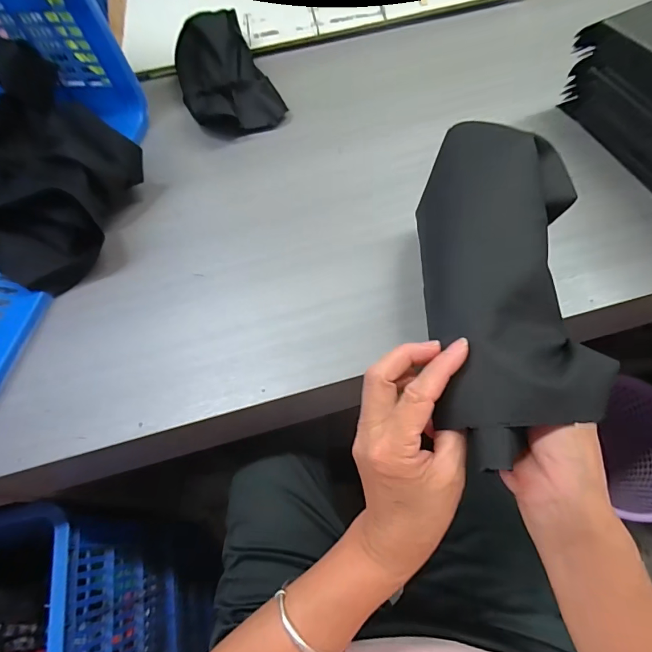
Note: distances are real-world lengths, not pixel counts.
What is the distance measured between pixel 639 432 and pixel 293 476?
76.8 centimetres

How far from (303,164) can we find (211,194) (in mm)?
132

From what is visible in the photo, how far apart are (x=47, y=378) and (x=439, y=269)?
428mm

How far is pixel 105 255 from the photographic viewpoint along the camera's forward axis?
51.0 cm

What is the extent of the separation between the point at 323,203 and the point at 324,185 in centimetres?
2.9

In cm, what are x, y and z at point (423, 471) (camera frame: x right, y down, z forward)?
(6.2, 9.2, 25.8)

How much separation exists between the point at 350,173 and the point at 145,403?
38.3cm

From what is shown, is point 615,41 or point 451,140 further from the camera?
point 615,41

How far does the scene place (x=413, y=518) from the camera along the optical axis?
0.834 feet

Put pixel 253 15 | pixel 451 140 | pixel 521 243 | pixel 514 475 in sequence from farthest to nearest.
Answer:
pixel 253 15 → pixel 451 140 → pixel 521 243 → pixel 514 475

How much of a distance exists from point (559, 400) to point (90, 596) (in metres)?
0.628

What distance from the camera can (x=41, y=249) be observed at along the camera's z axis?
19.42 inches

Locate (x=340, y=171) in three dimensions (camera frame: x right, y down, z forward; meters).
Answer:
(0.020, -0.210, 0.541)

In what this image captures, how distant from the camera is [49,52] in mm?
542

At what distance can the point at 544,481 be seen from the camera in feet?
0.860

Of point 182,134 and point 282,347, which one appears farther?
point 182,134

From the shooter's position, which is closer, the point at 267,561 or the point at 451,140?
the point at 451,140

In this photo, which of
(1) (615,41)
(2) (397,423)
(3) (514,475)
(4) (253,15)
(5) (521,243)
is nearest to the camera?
(2) (397,423)

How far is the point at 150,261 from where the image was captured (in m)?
0.497

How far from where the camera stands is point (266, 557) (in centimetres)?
45.4

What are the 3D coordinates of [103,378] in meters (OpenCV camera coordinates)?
(-0.243, 0.057, 0.438)

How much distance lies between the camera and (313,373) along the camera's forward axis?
1.391 ft

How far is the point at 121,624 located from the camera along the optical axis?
589 millimetres
